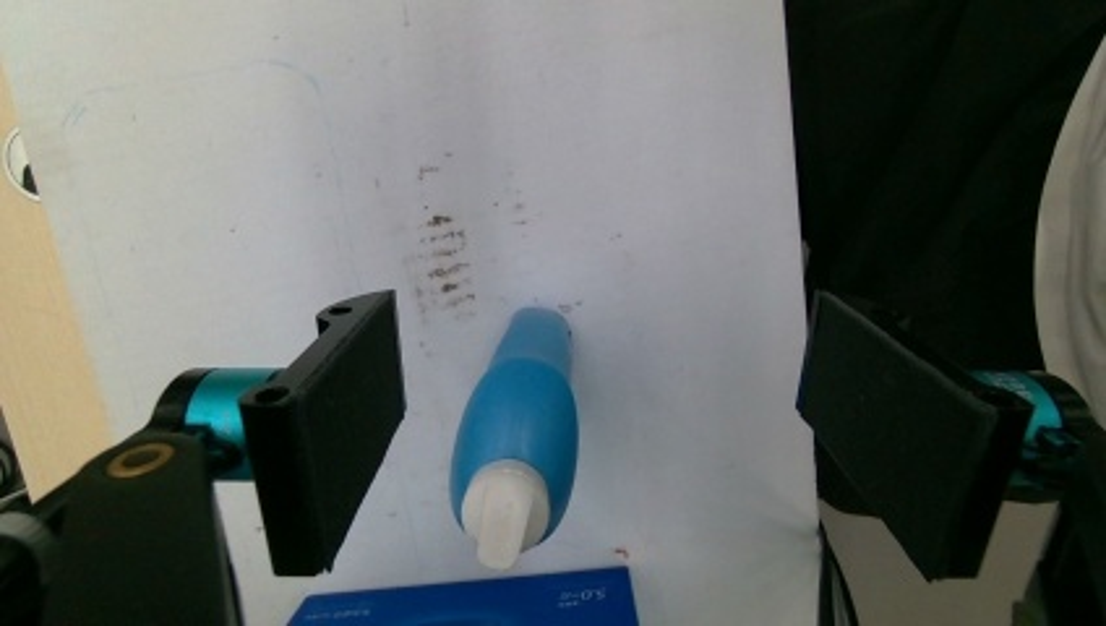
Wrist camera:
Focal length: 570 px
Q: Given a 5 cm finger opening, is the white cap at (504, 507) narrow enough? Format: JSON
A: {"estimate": true}
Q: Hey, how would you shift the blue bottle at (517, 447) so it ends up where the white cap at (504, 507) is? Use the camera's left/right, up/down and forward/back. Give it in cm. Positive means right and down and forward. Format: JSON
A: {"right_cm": -0.4, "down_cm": 1.7, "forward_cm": -1.9}
